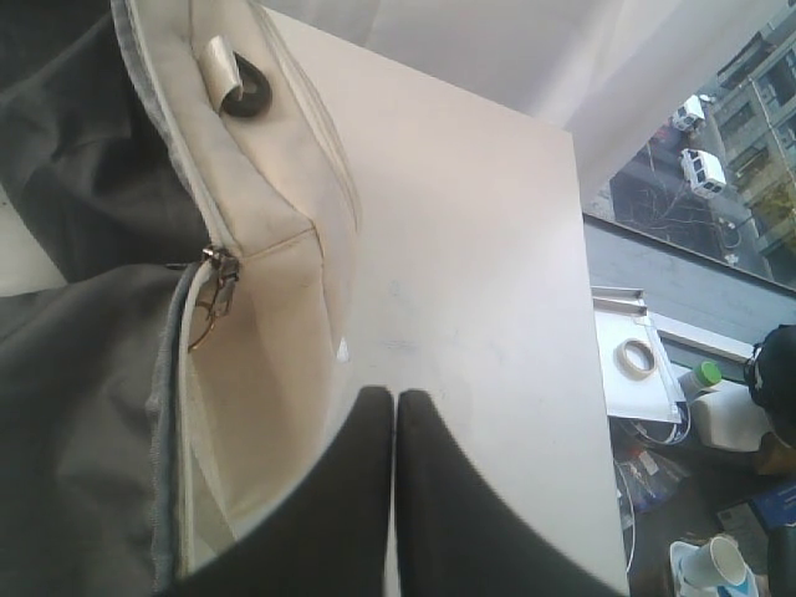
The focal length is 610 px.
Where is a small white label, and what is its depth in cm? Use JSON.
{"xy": [644, 457], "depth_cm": 138.4}
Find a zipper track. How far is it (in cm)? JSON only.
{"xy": [305, 92], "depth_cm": 31.9}
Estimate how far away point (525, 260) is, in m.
0.597
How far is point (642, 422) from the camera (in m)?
1.400
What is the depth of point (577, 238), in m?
0.648
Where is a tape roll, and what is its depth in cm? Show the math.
Location: (637, 372)
Endpoints: (627, 340), (645, 377)
Size in the image = √((645 − 627)² + (377 − 340)²) = 41 px
Physical size ≈ 9.5 cm
Depth = focal length × physical size ÷ size in the image = 610 × 9.5 ÷ 41 = 141.3 cm
